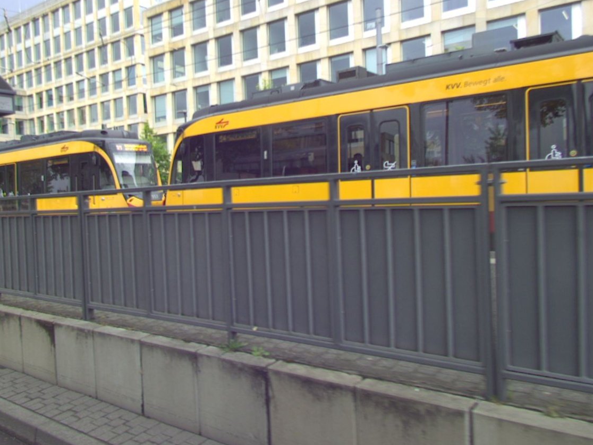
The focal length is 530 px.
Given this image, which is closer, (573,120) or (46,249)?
(46,249)

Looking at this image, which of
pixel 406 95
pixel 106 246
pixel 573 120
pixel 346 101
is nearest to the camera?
pixel 106 246

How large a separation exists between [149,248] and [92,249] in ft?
2.00

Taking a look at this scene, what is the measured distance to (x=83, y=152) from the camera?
644 inches

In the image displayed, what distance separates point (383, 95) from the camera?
10.8 m

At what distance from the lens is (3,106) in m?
7.29

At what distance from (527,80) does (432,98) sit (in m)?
1.56

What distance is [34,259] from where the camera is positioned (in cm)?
416

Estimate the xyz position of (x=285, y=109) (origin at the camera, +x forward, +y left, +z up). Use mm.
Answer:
(12056, 276, 2501)

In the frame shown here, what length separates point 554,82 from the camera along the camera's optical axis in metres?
9.28

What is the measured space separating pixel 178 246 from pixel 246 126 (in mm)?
9768

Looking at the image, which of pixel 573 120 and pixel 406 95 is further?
pixel 406 95

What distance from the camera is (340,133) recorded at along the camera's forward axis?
11.4m

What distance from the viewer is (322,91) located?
11766 mm

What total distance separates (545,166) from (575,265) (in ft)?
26.2

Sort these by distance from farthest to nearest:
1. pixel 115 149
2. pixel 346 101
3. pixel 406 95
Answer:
pixel 115 149 → pixel 346 101 → pixel 406 95

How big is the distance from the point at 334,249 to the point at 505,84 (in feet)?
26.8

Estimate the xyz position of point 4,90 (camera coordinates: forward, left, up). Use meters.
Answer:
(7.31, 4.33, 1.90)

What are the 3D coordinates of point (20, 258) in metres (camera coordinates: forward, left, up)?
(4.26, 2.35, -0.30)

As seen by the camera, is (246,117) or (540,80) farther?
(246,117)

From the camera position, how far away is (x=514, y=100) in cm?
961

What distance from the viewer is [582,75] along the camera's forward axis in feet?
29.8

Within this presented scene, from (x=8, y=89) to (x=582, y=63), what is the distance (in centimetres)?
895
